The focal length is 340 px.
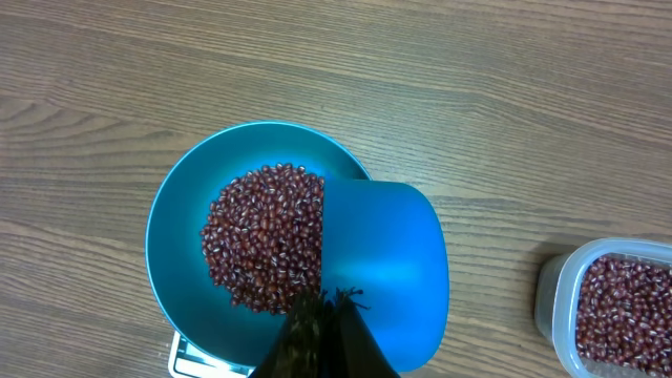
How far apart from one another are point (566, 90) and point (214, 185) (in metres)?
0.357

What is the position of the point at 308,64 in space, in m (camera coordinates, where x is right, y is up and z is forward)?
(-0.026, 0.127, 0.352)

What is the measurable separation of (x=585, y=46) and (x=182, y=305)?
45.0 cm

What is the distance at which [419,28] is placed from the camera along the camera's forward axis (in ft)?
1.165

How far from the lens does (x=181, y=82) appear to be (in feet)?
1.151

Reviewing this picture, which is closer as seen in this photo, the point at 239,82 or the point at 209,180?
the point at 209,180

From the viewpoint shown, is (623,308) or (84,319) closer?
(623,308)

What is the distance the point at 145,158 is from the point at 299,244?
19.3 cm

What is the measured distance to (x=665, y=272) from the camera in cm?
29.2

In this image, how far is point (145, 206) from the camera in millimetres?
337

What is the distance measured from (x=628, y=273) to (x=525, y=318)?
0.314ft

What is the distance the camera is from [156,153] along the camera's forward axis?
1.123 feet

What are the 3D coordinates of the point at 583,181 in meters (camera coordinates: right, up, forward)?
(0.249, 0.006, 0.336)

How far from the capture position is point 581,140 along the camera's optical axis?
0.341 meters

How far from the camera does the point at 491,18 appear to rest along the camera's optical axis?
35.5 centimetres

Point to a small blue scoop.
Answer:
(383, 267)

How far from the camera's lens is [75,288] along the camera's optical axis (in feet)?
1.077

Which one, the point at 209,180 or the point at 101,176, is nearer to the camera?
the point at 209,180
